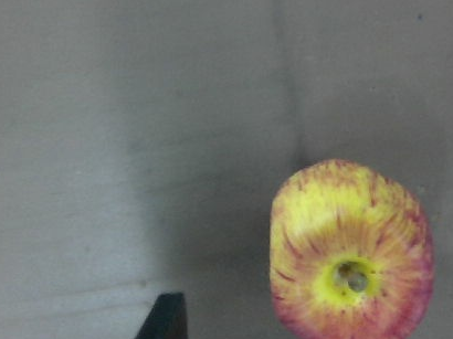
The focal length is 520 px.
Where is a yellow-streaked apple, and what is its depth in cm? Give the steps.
Position in the image: (351, 266)
Edges: (270, 257), (432, 257)
Apparent size = 432 - 270 = 162 px
Actual size ≈ 5.6 cm
Distance = focal length × actual size / apparent size = 520 × 5.6 / 162 = 18.0 cm
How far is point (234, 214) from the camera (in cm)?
23.8
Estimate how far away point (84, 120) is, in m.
0.237
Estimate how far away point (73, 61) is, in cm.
23.5
